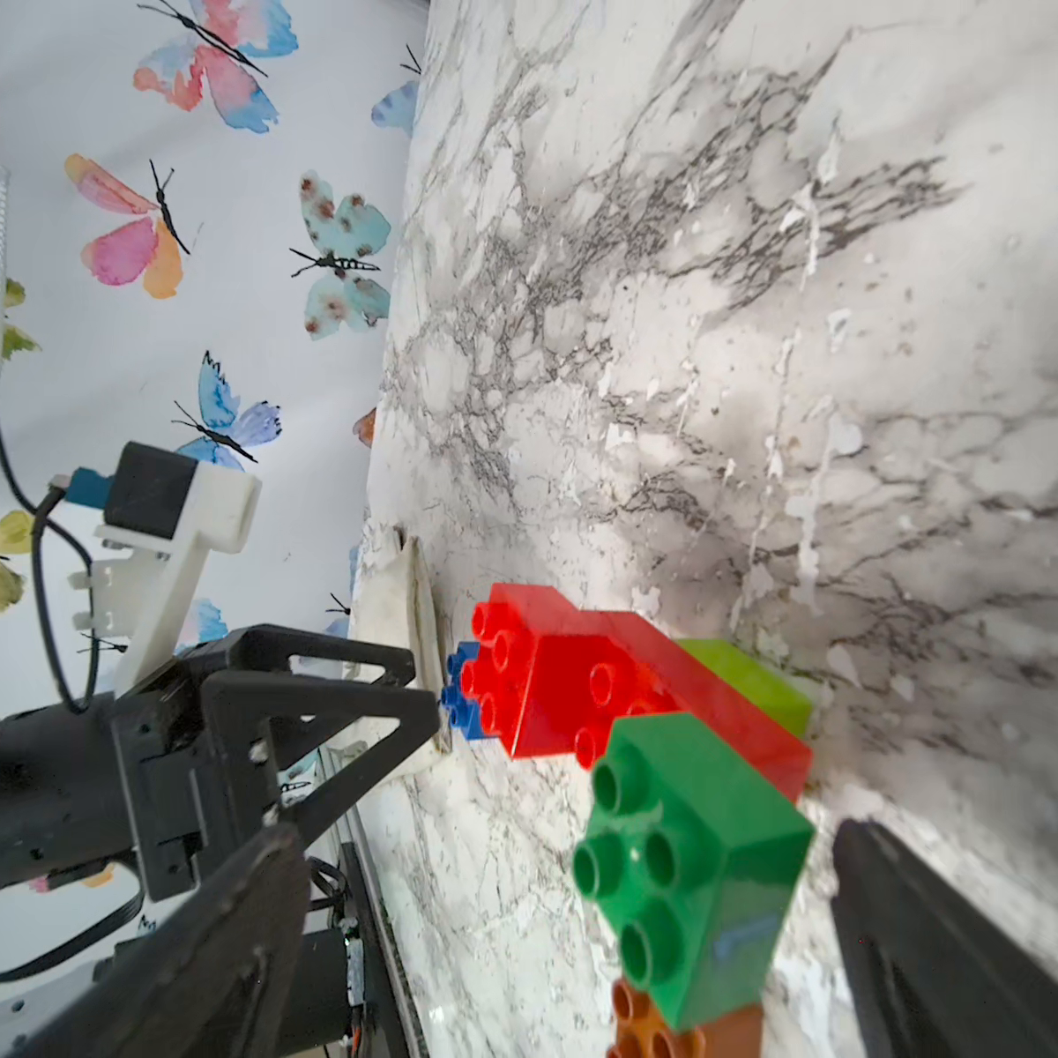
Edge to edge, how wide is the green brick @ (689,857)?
1.3 inches
